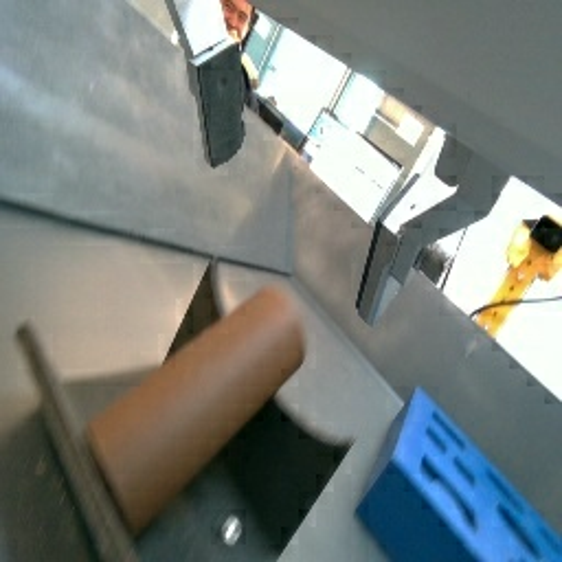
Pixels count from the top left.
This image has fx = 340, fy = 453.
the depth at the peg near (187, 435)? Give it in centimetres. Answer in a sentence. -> The peg near (187, 435) has a depth from the camera of 14.0cm.
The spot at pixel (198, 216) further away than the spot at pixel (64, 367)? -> Yes
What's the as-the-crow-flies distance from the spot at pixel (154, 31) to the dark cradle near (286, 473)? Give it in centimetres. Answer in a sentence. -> The dark cradle near (286, 473) lies at a distance from the spot at pixel (154, 31) of about 40.6cm.
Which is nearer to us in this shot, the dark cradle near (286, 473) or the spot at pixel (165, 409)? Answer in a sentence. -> Between the dark cradle near (286, 473) and the spot at pixel (165, 409), the one closer to the camera is the spot at pixel (165, 409).
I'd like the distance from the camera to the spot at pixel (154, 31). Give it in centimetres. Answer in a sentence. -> The z-distance from the camera to the spot at pixel (154, 31) is 40.9cm.
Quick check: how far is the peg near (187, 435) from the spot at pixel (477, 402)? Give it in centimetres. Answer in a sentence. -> The distance separating the peg near (187, 435) and the spot at pixel (477, 402) is roughly 51.6cm.
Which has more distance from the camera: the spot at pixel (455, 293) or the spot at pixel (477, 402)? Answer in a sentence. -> Between the spot at pixel (477, 402) and the spot at pixel (455, 293), the more distant from the lens is the spot at pixel (455, 293).
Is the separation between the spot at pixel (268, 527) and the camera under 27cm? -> Yes
